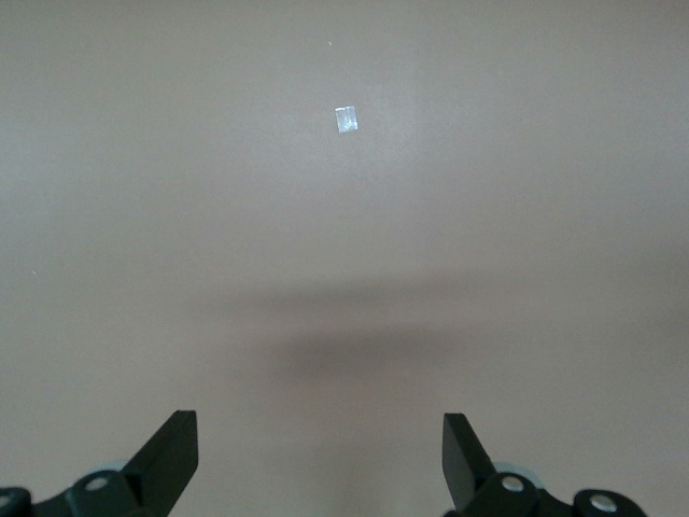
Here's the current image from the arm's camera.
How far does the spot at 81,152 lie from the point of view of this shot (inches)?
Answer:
21.2 inches
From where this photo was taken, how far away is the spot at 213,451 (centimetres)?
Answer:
61.3 centimetres
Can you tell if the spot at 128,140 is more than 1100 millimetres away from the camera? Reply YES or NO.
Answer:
NO
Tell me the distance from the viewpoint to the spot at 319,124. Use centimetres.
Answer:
52.5 centimetres
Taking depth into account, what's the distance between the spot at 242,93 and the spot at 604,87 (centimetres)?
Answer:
44.7 centimetres
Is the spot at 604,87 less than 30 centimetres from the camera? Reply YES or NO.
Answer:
NO
